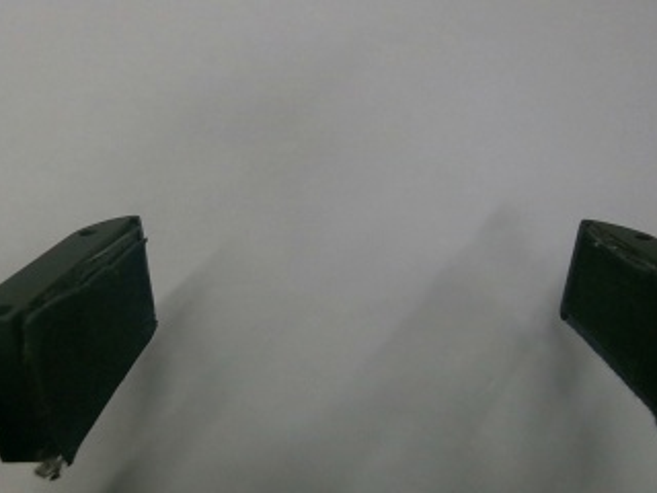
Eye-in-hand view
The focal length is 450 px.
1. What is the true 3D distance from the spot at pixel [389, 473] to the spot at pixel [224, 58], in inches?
Roughly 4.9 inches.
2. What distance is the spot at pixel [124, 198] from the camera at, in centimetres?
Roughly 12.1 centimetres.
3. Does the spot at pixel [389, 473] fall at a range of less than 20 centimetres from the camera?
Yes.
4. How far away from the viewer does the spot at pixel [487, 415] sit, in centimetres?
Roughly 10.3 centimetres.
